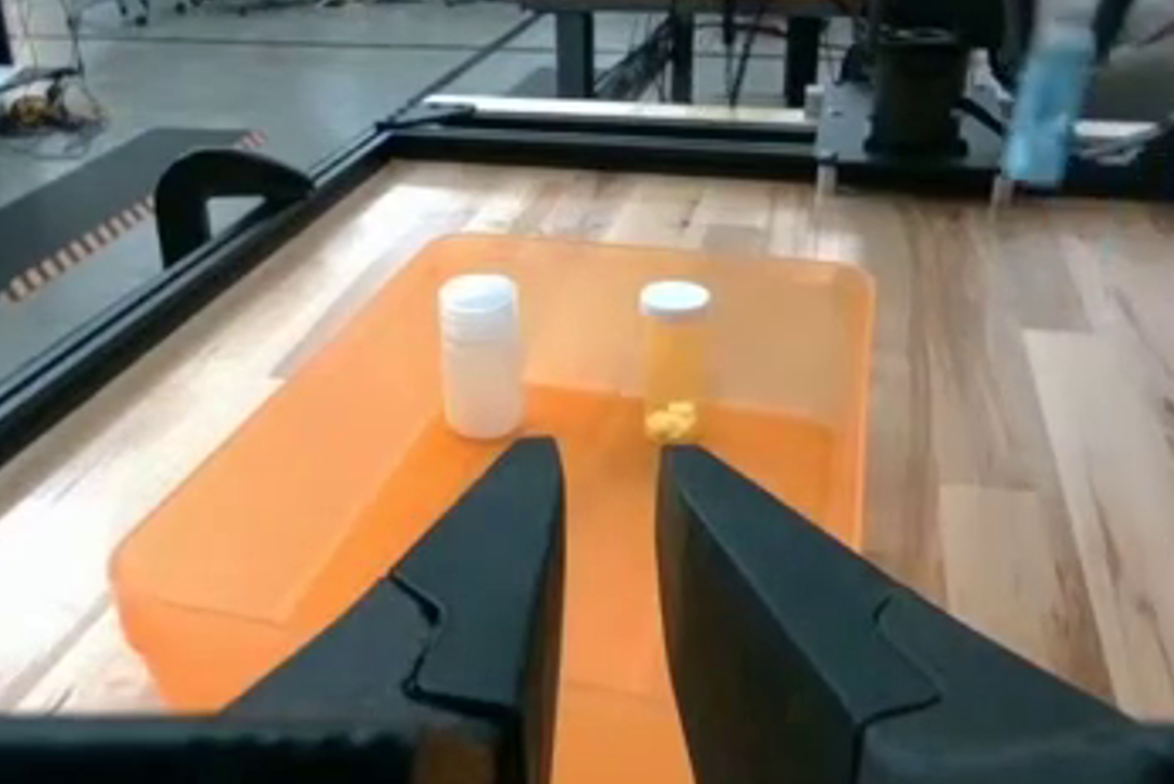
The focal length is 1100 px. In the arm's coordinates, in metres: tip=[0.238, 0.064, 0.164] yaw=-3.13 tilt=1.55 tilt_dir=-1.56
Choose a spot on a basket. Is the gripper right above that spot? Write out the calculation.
Basket: at (279, 544)
Where the gripper would land: below the picture
Error right in the picture ≈ -0.099 m
Error up in the picture ≈ 0.220 m
Picture right, in the arm's axes = (cos(yaw), sin(yaw)) = (cos(-3.13), sin(-3.13)) = (-1.000, -0.012)
Picture up, in the arm's axes = (-sin(yaw), cos(yaw)) = (0.012, -1.000)
Move = error right · picture right + error up · picture up = -0.099 · (-1.000, -0.012) + 0.220 · (0.012, -1.000) = (0.102, -0.219) m
Goal = tip + move = (0.238, 0.064) + (0.102, -0.219) = (0.340, -0.155) m
Distance to move = √(0.102² + (-0.219)²) = 0.242 m
Lined up (within 0.02 m)? 0.242 ≥ 0.02, so no
